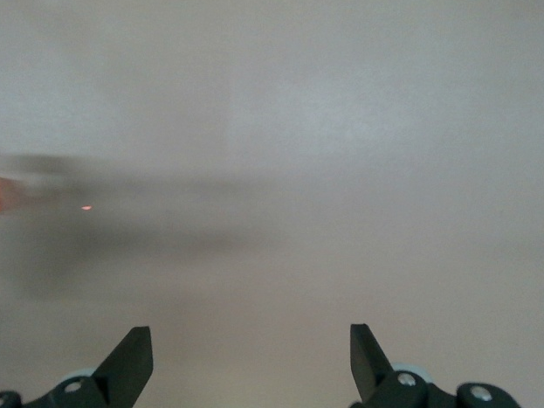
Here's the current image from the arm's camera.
Operator: In this picture, how far from the camera is the spot at pixel <196, 387> in cm? Answer in a sentence.
Robot: It's roughly 64.1 cm from the lens.
Operator: In this picture, how far from the camera is the spot at pixel <96, 314> in cm? Answer in a sentence.
Robot: It's roughly 62.0 cm from the lens.
Operator: In this picture, how far from the camera is the spot at pixel <196, 398> in cm? Answer in a sentence.
Robot: It's roughly 64.5 cm from the lens.
Operator: In this picture, how far from the camera is the spot at pixel <273, 248> in cm? Answer in a sentence.
Robot: It's roughly 59.1 cm from the lens.
Operator: In this picture, how far from the camera is the spot at pixel <106, 388> in cm? Answer in a sentence.
Robot: It's roughly 11.3 cm from the lens.
